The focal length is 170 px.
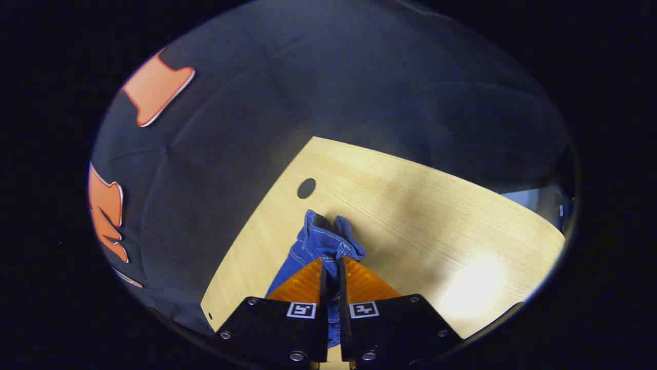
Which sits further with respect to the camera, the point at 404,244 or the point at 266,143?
the point at 266,143

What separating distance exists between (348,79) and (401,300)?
44.0cm

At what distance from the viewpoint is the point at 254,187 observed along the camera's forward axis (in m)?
0.347

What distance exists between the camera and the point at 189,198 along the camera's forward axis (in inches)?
9.29

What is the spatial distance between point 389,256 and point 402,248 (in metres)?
0.018

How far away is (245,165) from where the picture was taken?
30.3 centimetres

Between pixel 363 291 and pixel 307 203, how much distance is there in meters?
0.222

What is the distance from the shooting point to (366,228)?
20.0 cm

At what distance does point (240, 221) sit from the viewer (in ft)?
1.190

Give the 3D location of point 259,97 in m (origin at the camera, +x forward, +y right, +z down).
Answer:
(0.244, -0.133, -0.196)

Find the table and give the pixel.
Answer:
(472, 282)

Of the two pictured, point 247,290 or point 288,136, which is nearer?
point 247,290

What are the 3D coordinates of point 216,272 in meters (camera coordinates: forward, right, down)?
(0.361, -0.360, 0.296)

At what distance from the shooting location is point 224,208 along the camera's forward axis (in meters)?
0.310

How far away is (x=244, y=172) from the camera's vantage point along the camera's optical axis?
0.309 metres

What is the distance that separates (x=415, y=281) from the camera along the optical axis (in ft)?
0.419

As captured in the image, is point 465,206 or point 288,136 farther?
point 288,136

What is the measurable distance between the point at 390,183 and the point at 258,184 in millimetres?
282
